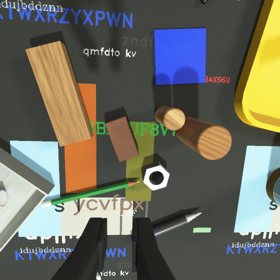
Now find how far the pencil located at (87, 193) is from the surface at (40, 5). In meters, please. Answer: 0.238 meters
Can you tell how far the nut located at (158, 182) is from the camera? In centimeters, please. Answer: 28.1 centimeters
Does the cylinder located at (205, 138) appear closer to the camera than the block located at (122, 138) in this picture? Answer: yes
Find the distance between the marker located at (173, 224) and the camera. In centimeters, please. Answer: 29.3 centimeters
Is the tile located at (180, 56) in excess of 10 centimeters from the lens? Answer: yes
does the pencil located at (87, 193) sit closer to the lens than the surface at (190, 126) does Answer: no
